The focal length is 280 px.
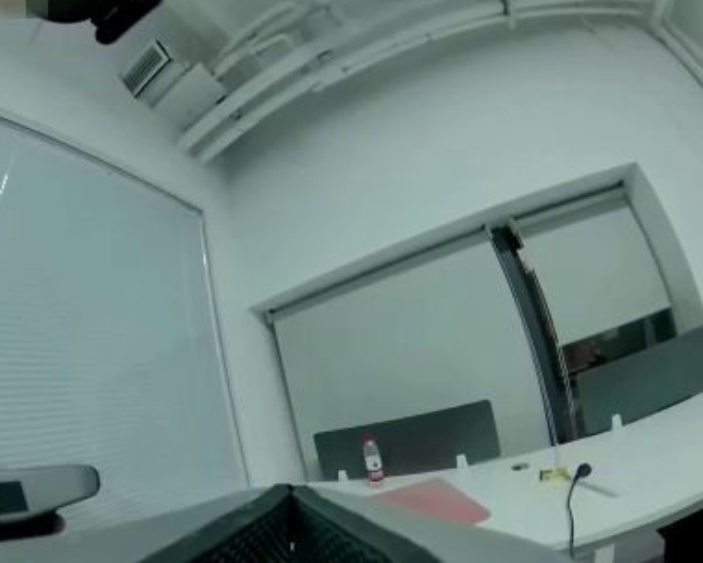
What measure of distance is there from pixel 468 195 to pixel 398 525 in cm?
138.7

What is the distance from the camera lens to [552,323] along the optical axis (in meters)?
1.177

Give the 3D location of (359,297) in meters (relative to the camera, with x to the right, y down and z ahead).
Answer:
(0.045, 0.080, 1.472)

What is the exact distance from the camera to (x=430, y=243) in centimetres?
139.0

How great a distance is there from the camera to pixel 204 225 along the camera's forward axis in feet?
4.787

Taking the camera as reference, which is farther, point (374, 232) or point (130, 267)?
point (374, 232)

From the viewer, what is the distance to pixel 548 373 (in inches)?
43.53

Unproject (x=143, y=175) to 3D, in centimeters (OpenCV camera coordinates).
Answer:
(-97.7, -58.1, 113.7)

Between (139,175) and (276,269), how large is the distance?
2.826 ft

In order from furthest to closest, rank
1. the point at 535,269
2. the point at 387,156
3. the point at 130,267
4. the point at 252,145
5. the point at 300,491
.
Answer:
the point at 252,145 → the point at 387,156 → the point at 535,269 → the point at 130,267 → the point at 300,491

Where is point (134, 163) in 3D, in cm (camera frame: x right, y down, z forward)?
(-102.4, -64.7, 111.9)

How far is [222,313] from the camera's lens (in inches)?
51.35

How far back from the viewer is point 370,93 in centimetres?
162.8

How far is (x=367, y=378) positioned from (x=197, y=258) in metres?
1.085

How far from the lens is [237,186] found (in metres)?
1.838

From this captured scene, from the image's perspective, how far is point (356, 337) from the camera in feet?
4.644

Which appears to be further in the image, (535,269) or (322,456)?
(535,269)

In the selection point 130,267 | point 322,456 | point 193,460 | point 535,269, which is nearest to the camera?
point 193,460

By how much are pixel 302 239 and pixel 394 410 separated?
0.999 meters

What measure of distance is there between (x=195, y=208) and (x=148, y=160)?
365mm

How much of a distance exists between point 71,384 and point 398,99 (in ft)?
6.580

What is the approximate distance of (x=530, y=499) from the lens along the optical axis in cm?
55.9

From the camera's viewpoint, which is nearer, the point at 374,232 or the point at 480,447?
the point at 480,447
